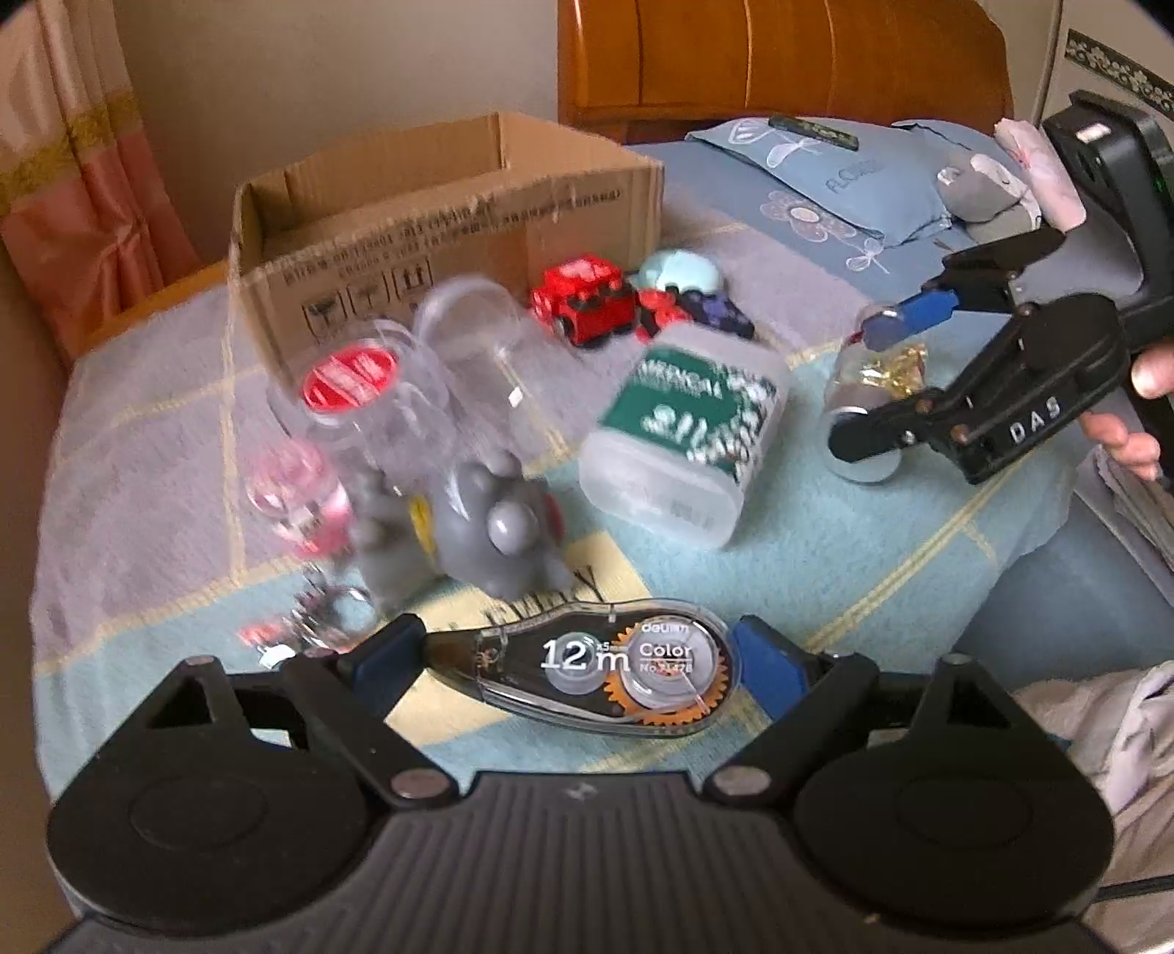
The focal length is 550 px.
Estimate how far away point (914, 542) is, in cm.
21.0
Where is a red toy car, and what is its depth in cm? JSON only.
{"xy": [585, 299], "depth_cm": 27.2}
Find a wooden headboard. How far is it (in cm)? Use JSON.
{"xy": [646, 71], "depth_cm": 72.9}
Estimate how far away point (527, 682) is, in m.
0.134
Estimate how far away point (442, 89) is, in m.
0.768
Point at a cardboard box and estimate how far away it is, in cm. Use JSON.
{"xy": [352, 263], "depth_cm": 23.1}
